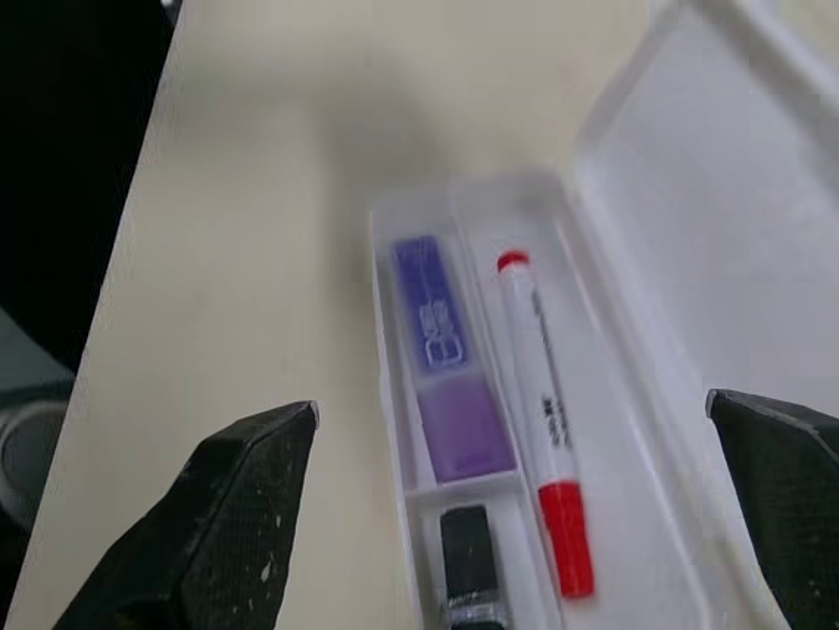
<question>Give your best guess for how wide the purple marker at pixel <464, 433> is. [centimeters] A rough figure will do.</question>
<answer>2</answer>
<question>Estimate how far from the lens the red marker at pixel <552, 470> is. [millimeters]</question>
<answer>189</answer>
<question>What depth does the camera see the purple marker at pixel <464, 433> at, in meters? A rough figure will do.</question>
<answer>0.19</answer>
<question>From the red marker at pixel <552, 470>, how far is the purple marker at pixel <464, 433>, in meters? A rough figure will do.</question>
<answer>0.03</answer>
